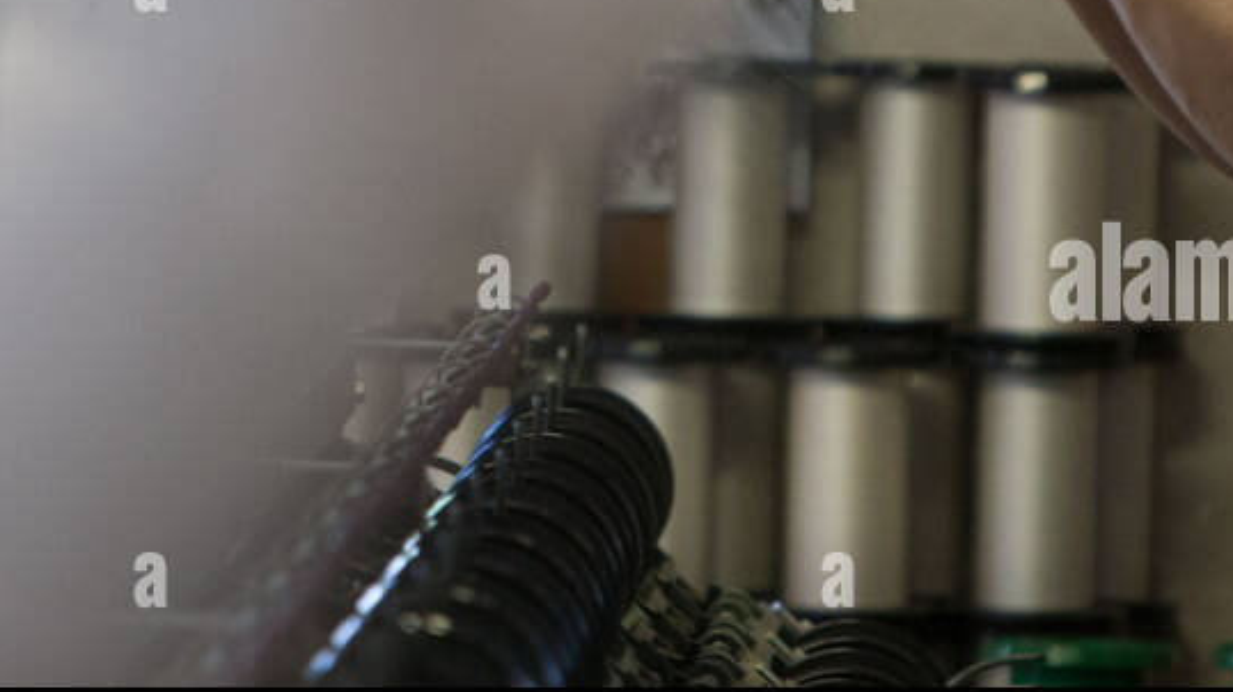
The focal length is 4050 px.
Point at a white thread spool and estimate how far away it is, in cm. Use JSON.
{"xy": [1034, 477], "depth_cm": 254.0}
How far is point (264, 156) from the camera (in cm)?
132.4
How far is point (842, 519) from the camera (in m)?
2.512
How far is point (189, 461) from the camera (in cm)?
134.7
